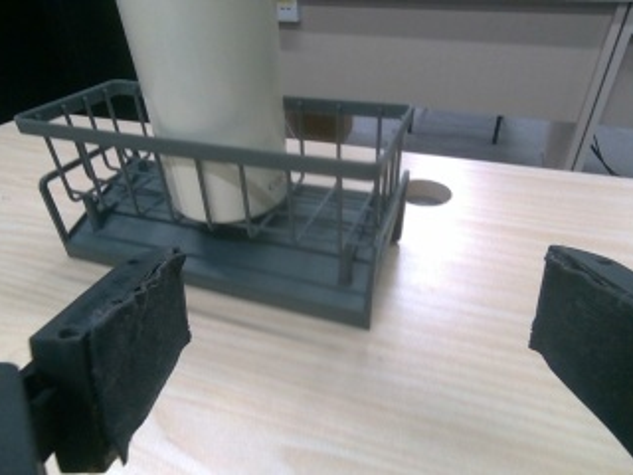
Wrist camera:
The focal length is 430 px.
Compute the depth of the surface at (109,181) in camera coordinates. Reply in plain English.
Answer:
Close to 33.0 cm.
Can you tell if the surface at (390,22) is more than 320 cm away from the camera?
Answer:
Nope
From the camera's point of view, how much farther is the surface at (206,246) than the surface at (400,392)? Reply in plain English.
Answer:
Estimated 7.4 cm.
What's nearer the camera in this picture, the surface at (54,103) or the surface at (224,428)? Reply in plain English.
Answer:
Looks like the surface at (224,428).
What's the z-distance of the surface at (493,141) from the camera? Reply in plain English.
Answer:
216.2 cm.
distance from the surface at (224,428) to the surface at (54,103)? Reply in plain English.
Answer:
About 23.7 cm.
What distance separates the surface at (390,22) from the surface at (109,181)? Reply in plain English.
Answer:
Around 136.8 cm, point to point.
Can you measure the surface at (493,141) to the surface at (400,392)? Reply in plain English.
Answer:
Somewhere around 219.6 cm.
